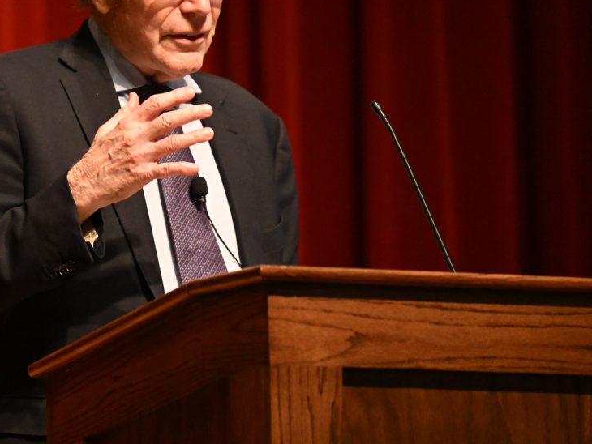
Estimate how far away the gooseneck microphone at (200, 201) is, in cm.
526.6
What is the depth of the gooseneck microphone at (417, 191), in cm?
516.9
